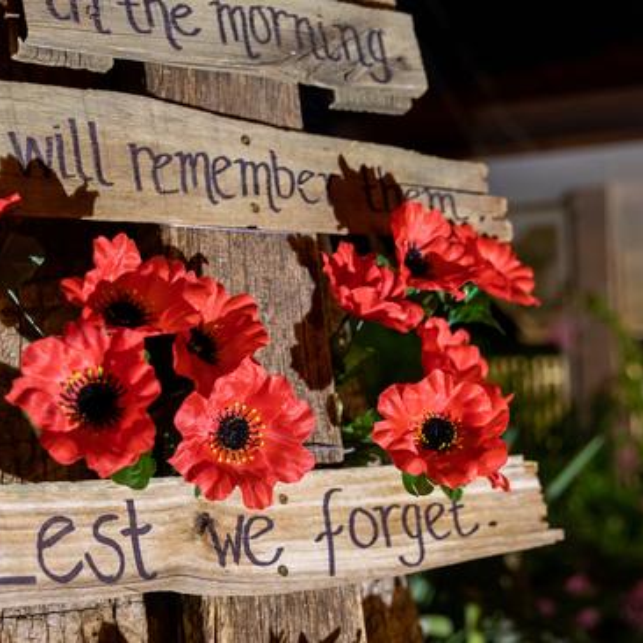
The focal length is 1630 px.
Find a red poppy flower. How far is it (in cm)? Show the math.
Pixel: (88, 396)
Edges: (46, 338), (134, 461)
Size in the image = √((134 - 46)² + (461 - 338)²) = 151 px
Actual size ≈ 9.3 cm
Depth = focal length · actual size / size in the image = 1630 · 9.3 / 151 = 100.4 cm
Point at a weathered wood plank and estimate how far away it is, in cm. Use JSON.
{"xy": [136, 162], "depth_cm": 110.0}
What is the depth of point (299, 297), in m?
1.167
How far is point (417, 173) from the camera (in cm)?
124.3
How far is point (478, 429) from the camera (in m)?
1.094
